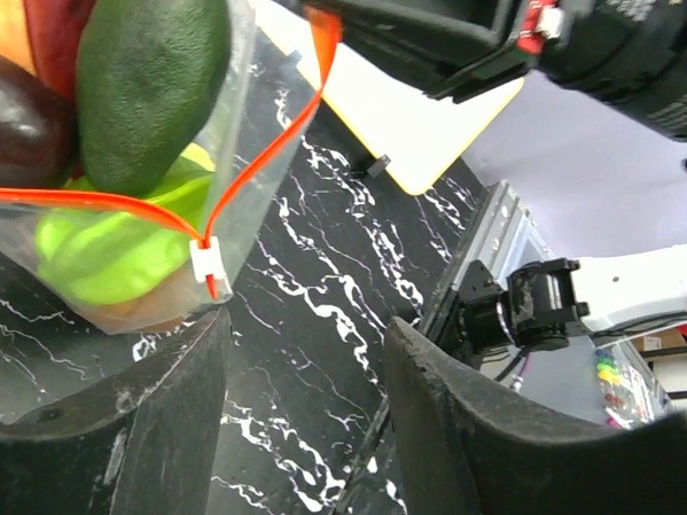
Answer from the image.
Compare the depth of pixel (187, 430) and the red-orange zipper seen at (63, 197). Which is farther? red-orange zipper seen at (63, 197)
Estimate how far from the lens the white slider seen at (207, 264) is. Answer in meters. Number only. 0.175
Let me know whether the pale-green cabbage seen at (109, 255) is farther from the camera than 0.1 m. yes
Roughly how far is the red-orange zipper seen at (63, 197) from the pale-green cabbage seen at (109, 255) in the actual scene in meters? Number only. 0.040
hey which is further back, pixel (309, 260) or pixel (381, 251) pixel (381, 251)
Identify whichever of pixel (354, 434) and pixel (202, 72) lies farther from the camera. pixel (354, 434)
